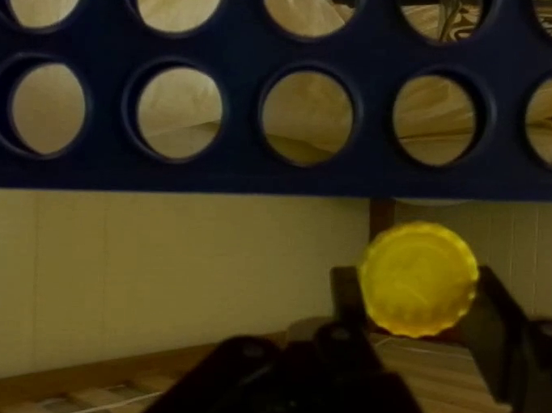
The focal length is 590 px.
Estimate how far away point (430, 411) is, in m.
1.224
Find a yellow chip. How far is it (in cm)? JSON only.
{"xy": [418, 269], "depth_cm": 16.1}
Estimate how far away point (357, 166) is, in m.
0.153
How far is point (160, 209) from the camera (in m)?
1.485
